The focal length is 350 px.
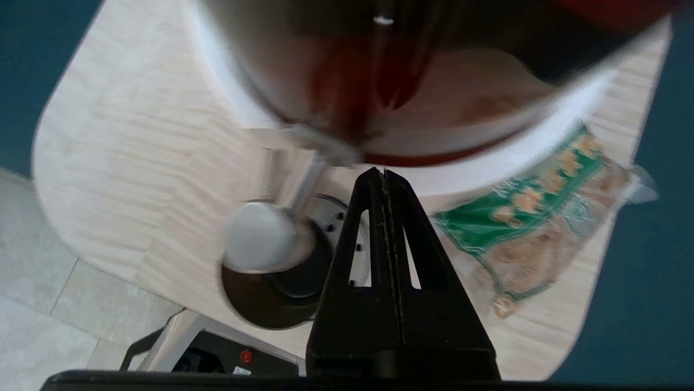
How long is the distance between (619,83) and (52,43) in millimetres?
1059

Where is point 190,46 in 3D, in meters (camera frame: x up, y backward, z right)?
(0.181, -0.415, -0.191)

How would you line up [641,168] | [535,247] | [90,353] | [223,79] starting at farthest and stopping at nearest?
[90,353], [641,168], [535,247], [223,79]

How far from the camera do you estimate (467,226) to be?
1.039ft

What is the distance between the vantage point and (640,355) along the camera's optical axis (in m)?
0.40

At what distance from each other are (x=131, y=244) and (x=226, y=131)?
16.4cm

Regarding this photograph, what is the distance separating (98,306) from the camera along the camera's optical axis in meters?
1.13

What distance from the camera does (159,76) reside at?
1.346ft

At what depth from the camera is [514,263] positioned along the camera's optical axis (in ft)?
1.07

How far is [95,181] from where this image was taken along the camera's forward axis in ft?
1.30

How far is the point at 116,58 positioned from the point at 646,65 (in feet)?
2.07

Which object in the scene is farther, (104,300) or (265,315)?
(104,300)

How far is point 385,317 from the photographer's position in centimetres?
7.5

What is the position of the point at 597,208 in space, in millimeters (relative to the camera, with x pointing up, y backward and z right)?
(-10, -316, 227)

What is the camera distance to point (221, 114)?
0.40 metres

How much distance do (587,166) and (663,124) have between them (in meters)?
0.20

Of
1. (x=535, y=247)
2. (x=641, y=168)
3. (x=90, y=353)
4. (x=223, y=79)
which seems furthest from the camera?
(x=90, y=353)

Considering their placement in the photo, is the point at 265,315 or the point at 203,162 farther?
the point at 203,162

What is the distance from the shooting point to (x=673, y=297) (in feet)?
1.30

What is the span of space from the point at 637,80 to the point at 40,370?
5.430ft

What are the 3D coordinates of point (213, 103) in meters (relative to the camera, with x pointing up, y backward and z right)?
(0.108, -0.403, -0.156)

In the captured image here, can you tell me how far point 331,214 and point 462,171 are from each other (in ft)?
0.66
